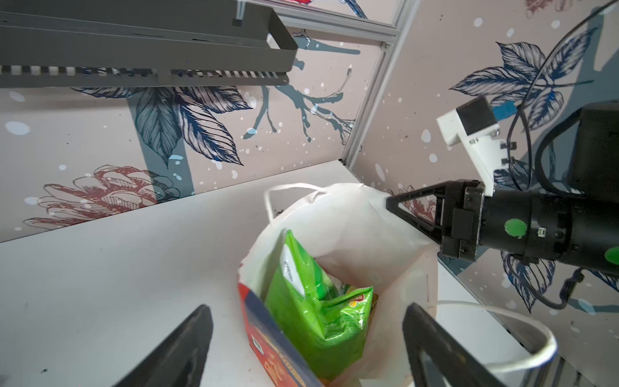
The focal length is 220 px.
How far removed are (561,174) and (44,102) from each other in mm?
924

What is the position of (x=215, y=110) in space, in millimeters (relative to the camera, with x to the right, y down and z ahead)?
(-222, -182, 513)

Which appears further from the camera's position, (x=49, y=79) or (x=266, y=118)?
(x=266, y=118)

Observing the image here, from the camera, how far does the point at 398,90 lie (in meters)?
0.67

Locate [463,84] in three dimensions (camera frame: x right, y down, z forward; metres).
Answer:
(0.365, -0.243, 0.524)

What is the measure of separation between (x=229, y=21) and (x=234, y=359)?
1.771ft

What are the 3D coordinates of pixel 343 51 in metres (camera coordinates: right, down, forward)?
(0.091, -0.363, 0.595)

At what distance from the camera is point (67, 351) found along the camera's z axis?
1.112 feet

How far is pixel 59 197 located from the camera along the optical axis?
0.44 m

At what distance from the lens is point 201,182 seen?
0.61 meters

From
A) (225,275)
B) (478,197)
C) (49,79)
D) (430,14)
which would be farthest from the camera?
(430,14)

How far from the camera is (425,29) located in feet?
1.86

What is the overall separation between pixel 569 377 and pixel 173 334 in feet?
2.63

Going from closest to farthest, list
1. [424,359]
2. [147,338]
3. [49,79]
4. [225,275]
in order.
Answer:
[424,359], [49,79], [147,338], [225,275]

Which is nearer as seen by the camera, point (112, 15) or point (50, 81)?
point (50, 81)

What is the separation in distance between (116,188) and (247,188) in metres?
0.30

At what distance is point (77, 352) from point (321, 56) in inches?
28.33

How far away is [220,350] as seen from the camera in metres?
0.38

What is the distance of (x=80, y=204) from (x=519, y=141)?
93.8 cm

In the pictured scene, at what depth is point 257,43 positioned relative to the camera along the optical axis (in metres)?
0.42

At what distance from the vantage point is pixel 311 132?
725 mm

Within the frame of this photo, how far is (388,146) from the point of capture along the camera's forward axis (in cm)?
74.4

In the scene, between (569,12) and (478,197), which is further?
(569,12)
